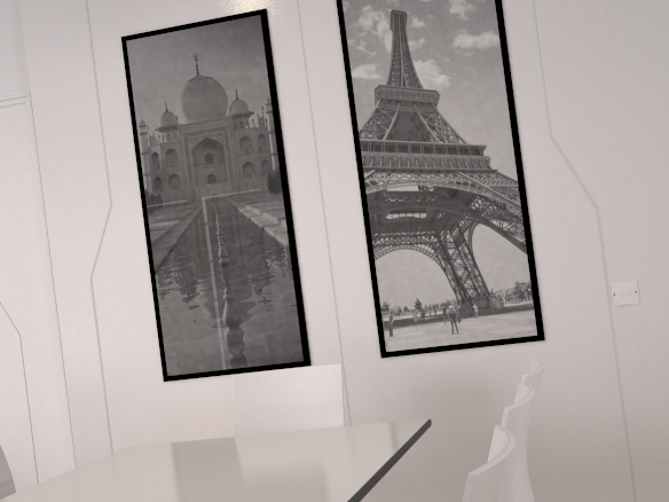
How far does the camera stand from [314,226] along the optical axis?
500 cm

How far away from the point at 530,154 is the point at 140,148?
6.45ft

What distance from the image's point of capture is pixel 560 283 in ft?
15.5

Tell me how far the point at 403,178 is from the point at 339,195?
13.0 inches

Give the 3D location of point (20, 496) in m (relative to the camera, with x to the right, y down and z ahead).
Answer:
(-0.96, 0.75, 3.10)

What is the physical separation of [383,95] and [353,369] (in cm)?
133

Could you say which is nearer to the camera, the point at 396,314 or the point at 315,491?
the point at 315,491

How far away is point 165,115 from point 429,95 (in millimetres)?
1347

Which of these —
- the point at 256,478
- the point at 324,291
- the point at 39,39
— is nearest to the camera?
the point at 256,478

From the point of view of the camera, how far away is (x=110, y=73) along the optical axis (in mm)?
5272

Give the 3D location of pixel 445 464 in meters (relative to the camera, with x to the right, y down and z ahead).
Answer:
(0.53, 1.02, 4.84)

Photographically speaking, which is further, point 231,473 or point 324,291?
point 324,291

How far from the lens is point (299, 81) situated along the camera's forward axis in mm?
5027

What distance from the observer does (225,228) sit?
510cm

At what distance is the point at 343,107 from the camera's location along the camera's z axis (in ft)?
16.3

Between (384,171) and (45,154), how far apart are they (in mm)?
1820

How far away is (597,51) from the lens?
4686 mm

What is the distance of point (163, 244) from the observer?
5.18 meters

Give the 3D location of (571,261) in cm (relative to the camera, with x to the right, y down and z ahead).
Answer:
(110, 5, 471)

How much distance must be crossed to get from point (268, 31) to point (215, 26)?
10.9 inches

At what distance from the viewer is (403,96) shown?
4.88 metres

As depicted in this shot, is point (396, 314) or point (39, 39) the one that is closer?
point (396, 314)

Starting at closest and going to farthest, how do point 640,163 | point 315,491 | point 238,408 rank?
point 315,491 → point 238,408 → point 640,163
